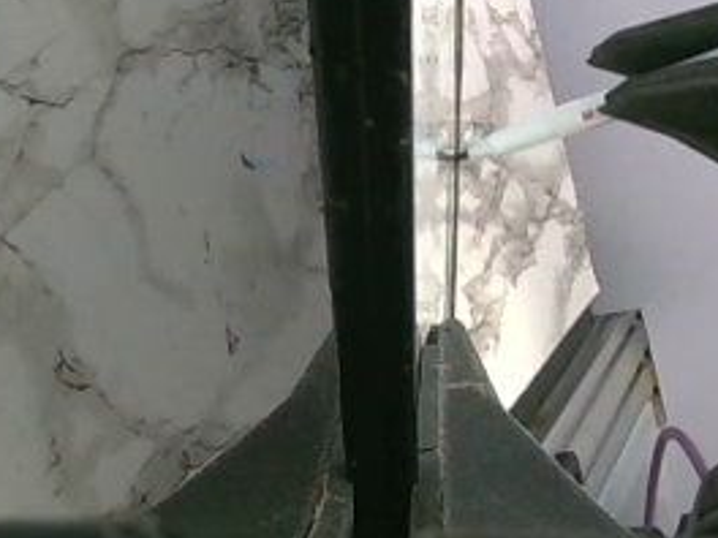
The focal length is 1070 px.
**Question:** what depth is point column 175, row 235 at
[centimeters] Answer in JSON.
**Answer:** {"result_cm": 31}

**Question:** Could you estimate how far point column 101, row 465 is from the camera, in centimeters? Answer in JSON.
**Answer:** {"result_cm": 27}

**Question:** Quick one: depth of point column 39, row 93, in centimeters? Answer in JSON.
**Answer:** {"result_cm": 27}

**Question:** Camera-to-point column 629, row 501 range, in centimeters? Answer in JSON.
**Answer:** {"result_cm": 67}

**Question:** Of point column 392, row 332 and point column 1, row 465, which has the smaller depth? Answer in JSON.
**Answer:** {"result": "point column 392, row 332"}

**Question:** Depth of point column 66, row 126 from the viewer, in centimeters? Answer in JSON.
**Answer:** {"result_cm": 28}

